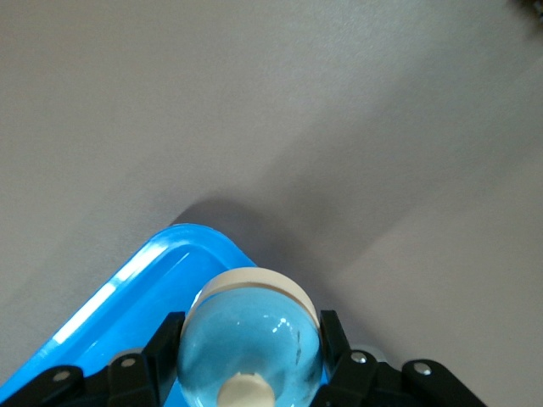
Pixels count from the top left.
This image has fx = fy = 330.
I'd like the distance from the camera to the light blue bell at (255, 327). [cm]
11.5
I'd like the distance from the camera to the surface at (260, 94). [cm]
21.4
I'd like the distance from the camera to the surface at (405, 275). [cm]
23.6
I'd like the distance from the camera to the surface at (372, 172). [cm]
22.3
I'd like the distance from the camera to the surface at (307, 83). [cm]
21.2
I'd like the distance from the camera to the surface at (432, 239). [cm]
23.1
